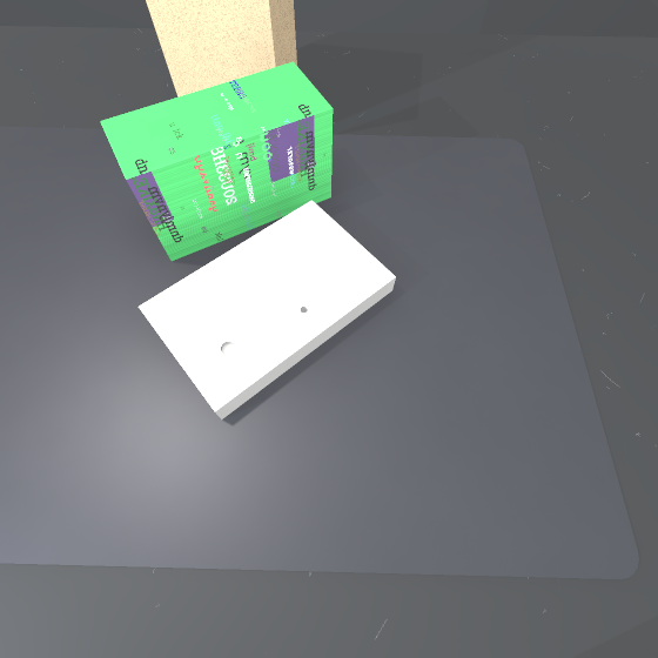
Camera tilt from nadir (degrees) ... 27
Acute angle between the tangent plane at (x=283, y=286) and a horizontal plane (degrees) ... 0
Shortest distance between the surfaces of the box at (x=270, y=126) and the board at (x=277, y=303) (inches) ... 0.4
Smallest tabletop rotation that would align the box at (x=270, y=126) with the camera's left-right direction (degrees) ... 29
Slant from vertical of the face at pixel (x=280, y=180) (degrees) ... 0
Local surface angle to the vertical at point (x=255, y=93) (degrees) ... 90
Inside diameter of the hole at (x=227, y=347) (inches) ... 0.3
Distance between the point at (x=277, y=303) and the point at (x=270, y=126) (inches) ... 4.4
